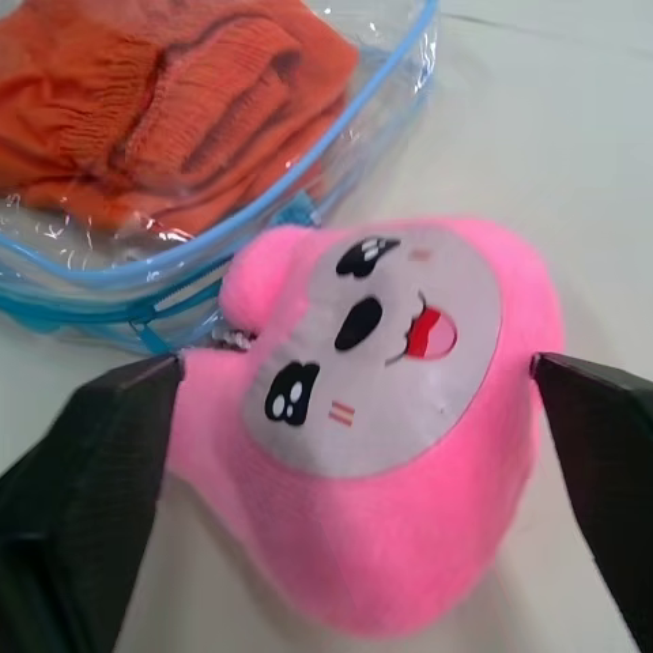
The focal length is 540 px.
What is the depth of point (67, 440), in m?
0.066
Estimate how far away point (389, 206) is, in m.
0.196
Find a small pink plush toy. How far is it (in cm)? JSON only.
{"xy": [358, 448], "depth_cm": 9.6}
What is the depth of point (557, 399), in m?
0.095
